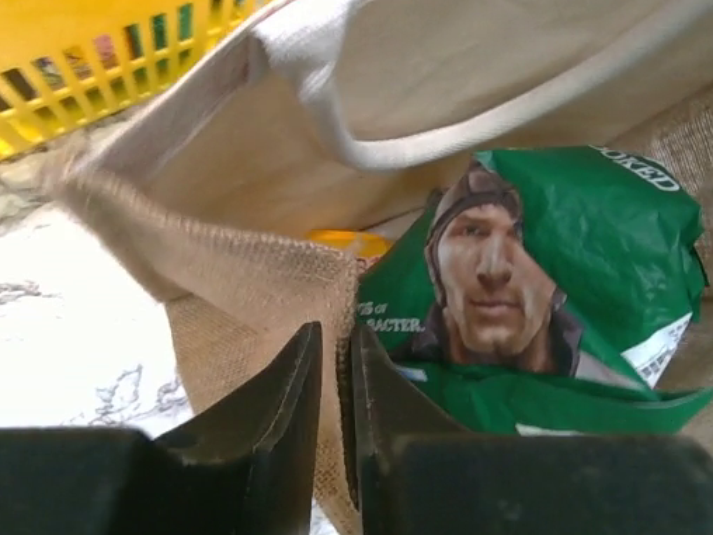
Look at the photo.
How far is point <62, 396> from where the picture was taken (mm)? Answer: It's 335 millimeters away.
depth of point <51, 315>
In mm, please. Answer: I'd say 340 millimeters.
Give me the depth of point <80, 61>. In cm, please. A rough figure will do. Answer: 28 centimeters from the camera.
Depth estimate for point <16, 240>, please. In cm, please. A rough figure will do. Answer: 34 centimeters.
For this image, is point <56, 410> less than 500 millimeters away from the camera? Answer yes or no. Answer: yes
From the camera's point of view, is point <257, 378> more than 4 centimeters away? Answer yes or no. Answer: yes
